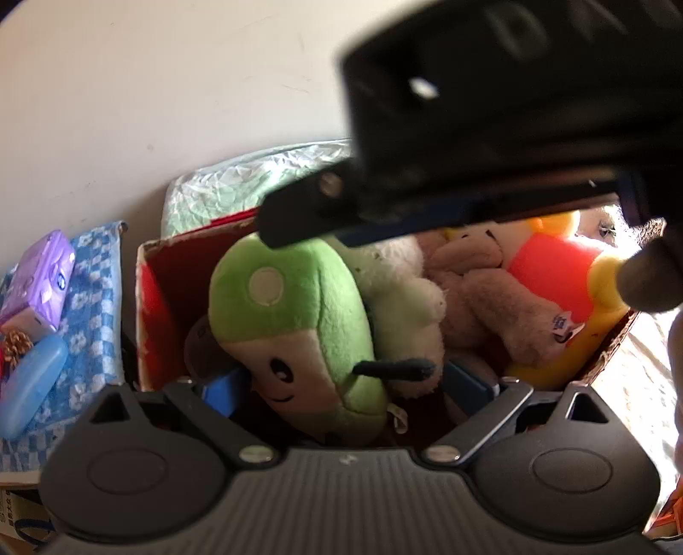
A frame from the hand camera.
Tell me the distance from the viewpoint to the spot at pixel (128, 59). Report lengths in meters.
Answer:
I'd estimate 0.314 meters.
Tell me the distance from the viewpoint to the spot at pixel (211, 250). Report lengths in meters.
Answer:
I'd estimate 0.185 meters.
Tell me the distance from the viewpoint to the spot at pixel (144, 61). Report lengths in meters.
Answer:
I'd estimate 0.332 meters.
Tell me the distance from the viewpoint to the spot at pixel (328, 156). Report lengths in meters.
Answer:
I'd estimate 0.549 meters.
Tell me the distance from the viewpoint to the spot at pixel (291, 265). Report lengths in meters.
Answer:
I'd estimate 0.119 meters.
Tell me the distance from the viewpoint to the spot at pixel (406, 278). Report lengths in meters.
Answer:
I'd estimate 0.159 meters.
